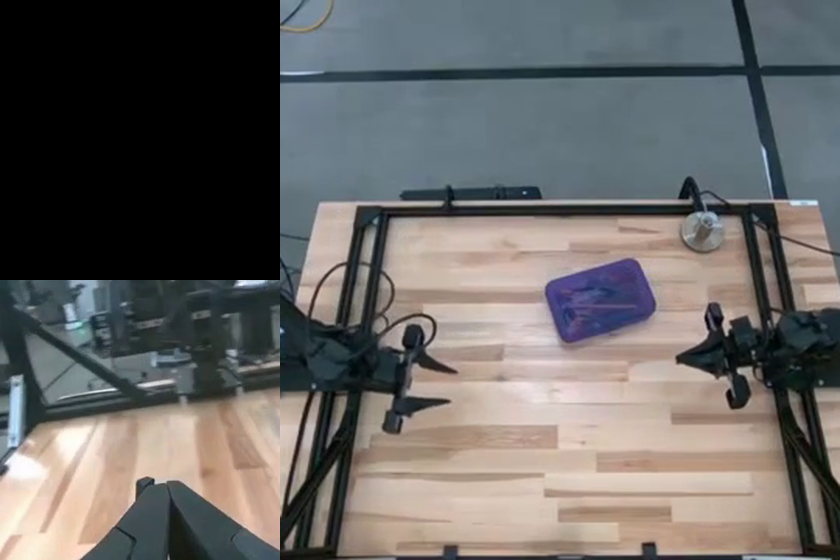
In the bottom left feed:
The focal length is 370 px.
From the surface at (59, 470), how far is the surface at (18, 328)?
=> approx. 12.2in
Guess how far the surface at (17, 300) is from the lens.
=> approx. 26.9in
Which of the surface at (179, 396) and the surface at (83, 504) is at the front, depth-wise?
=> the surface at (83, 504)
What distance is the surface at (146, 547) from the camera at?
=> approx. 2.5in
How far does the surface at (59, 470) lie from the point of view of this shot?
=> approx. 21.2in
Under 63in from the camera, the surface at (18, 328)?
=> yes
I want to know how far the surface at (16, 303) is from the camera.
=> approx. 26.9in
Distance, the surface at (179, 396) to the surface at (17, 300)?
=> approx. 13.8in
